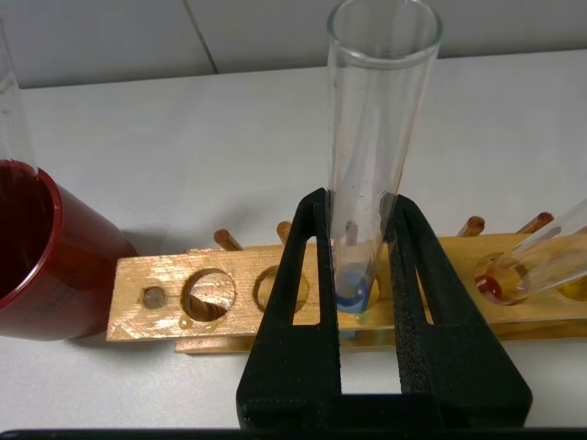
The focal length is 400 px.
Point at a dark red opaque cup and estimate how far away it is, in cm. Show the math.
Location: (43, 303)
Edges: (23, 337), (41, 170)
Apparent span = √((41 − 23)² + (337 − 170)²) = 168 px
Physical span ≈ 8.4 cm
Distance = focal length × physical span / apparent span = 400 × 8.4 / 168 = 20.0 cm
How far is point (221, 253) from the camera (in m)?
0.169
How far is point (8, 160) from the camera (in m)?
0.183
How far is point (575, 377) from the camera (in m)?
0.217
